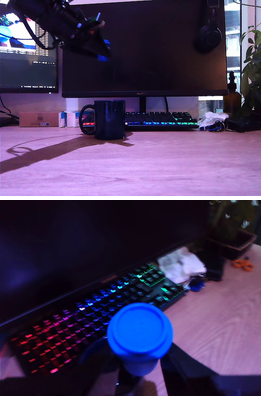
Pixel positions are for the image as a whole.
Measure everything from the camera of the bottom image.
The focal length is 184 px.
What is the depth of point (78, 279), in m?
0.278
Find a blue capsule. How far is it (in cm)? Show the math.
Position in the image: (139, 336)
Opposite edges: (116, 313), (161, 357)
Apparent size = √((161 − 116)² + (357 − 313)²) = 63 px
Real size ≈ 3.4 cm
Distance from the camera = focal length × real size / apparent size = 184 × 3.4 / 63 = 9.9 cm
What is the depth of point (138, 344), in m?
0.093
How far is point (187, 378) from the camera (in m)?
0.074
